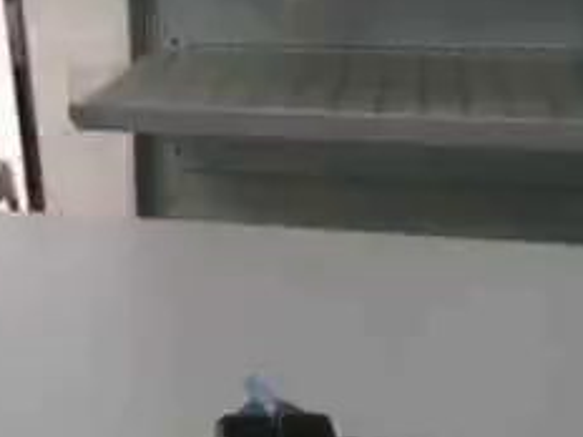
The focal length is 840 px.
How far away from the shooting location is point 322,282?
1.633 feet

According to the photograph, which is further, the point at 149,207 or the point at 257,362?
the point at 149,207

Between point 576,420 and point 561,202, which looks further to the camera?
point 561,202

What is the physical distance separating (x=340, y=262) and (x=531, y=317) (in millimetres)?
123

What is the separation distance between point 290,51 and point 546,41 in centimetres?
41.9

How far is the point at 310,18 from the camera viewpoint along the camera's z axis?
1.424 metres

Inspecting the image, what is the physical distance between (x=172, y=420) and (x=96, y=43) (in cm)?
122.8

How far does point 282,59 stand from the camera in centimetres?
138.0

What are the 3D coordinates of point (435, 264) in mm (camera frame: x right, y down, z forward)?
(89, 29, 521)

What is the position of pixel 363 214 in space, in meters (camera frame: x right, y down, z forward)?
(0.126, -0.005, 1.500)

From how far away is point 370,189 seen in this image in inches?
58.32

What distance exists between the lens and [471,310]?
468 mm

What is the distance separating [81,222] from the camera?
1.929ft

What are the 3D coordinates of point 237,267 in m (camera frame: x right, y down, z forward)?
(-0.034, 0.031, 0.516)

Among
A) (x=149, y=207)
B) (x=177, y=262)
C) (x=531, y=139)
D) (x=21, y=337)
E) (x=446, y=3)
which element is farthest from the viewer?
(x=149, y=207)

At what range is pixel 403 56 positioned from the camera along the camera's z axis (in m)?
1.394

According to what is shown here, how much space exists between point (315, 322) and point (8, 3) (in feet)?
2.370

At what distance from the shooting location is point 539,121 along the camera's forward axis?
1.061 meters

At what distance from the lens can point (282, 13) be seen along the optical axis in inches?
56.25

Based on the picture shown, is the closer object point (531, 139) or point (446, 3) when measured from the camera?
point (531, 139)

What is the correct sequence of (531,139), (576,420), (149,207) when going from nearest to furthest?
(576,420)
(531,139)
(149,207)

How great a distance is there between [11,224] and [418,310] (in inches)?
11.67

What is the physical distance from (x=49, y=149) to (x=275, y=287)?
789mm
